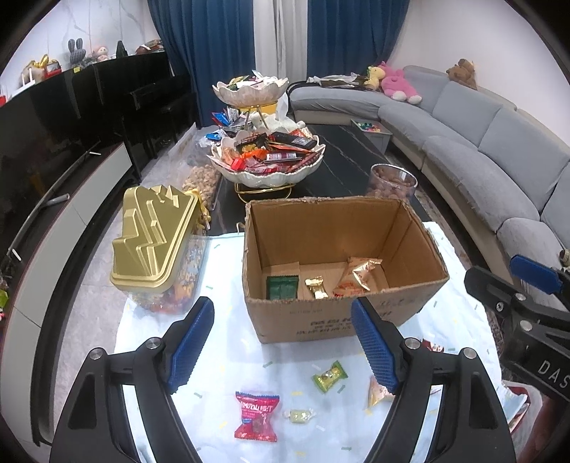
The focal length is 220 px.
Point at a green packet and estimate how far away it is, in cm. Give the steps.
Pixel: (281, 286)
Edge pixels: (266, 288), (298, 287)
Apparent size = sqrt((298 - 266)**2 + (288 - 287)**2) = 32 px
Physical size ~ 5.1 cm
Distance from the camera = focal length * physical size / apparent size = 220 * 5.1 / 32 = 35.1 cm
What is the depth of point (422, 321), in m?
0.308
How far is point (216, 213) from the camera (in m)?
0.514
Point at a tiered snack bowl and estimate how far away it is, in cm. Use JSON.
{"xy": [267, 160], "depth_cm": 44.7}
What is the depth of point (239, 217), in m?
0.498
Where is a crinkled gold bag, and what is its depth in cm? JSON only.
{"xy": [364, 270], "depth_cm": 32.1}
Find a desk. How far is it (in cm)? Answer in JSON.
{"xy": [228, 342], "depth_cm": 30.6}
